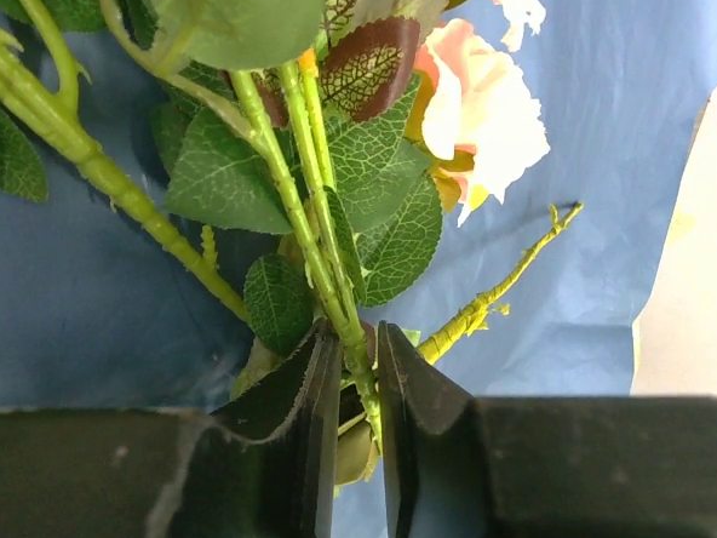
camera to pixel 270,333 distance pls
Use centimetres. about 13.5 centimeters
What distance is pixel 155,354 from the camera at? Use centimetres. about 14.2 centimeters
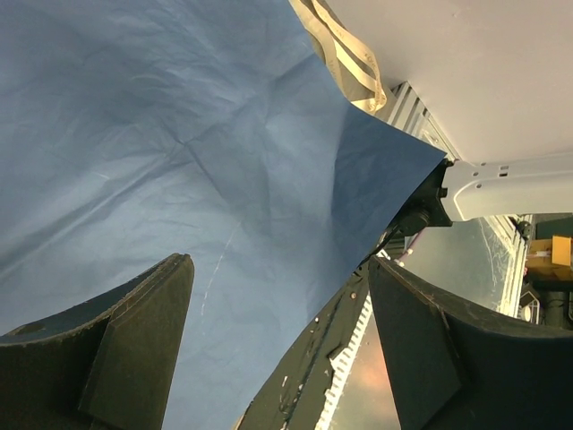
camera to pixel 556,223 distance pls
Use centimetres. about 280.1 centimeters
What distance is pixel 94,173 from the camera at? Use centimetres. about 33.7 centimeters
